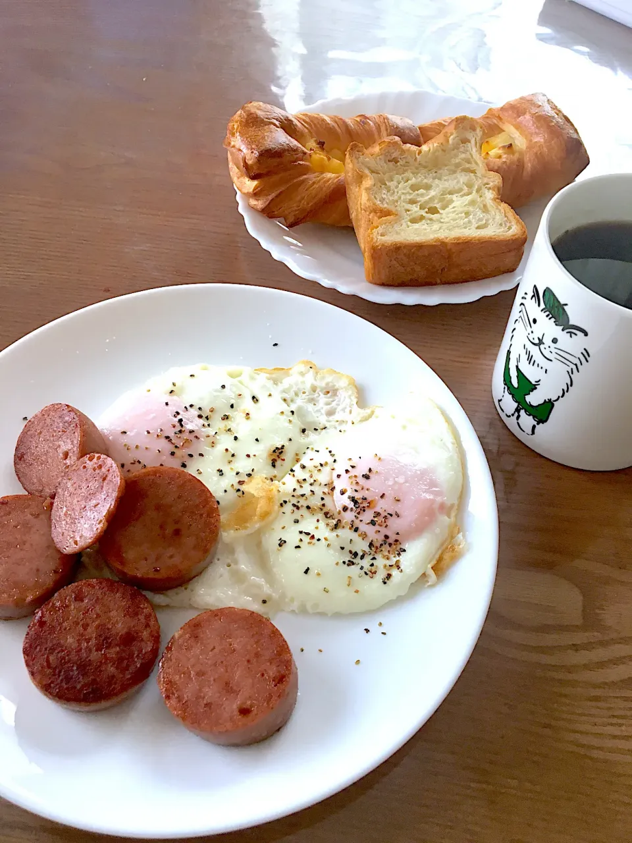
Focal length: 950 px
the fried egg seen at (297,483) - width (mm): 104
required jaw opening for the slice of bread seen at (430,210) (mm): 94
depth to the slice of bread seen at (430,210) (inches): 19.6
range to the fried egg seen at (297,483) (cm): 39.8
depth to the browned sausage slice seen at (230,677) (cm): 34.4
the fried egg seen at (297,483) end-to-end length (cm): 15.6
